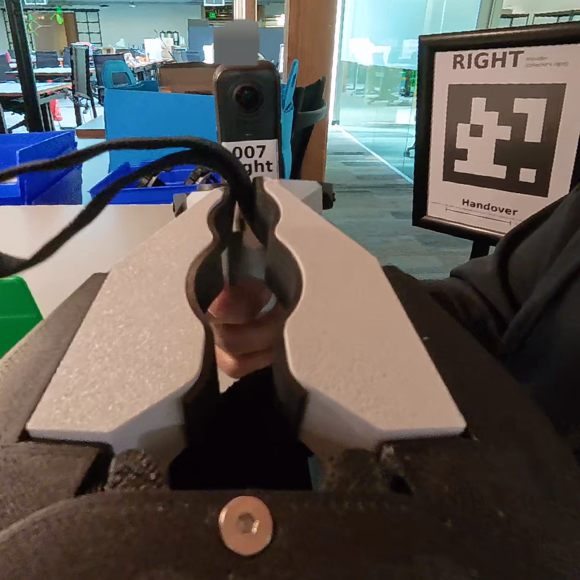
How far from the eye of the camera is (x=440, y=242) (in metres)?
2.70

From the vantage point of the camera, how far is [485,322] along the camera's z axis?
0.41m

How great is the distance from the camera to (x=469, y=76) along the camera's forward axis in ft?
2.00

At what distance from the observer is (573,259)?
0.32 meters

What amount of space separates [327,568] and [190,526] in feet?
0.05

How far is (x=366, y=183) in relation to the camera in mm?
3744

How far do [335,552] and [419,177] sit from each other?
749mm

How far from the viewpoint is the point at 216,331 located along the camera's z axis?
0.819 feet

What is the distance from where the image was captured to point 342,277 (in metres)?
0.09

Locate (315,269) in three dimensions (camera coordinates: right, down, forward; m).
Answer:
(0.005, -0.005, 0.095)

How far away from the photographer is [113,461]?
0.06 meters

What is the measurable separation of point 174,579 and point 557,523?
0.05 metres

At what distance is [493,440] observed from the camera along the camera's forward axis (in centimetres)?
6.9

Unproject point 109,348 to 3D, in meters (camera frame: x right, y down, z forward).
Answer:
(-0.032, 0.010, 0.076)

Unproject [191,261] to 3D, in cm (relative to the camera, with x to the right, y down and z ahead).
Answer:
(-2.3, -0.7, 9.5)
